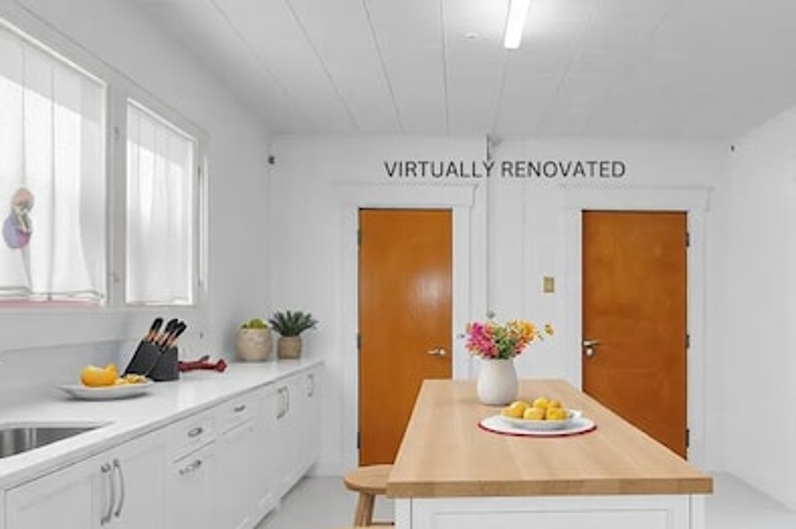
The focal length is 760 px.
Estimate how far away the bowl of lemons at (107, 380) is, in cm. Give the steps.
Opposite edges: (62, 388), (153, 382)
Real size: about 35.5 cm
Size in pixels = sqrt((153 - 62)^2 + (388 - 382)^2) = 91 px
Depth = focal length * real size / size in pixels = 760 * 35.5 / 91 = 296.5 cm
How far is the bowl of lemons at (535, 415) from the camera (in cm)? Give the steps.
Opposite edges: (501, 415), (580, 415)
Real size: about 24.2 cm
Size in pixels = 580 - 501 = 79 px
Depth = focal length * real size / size in pixels = 760 * 24.2 / 79 = 232.8 cm
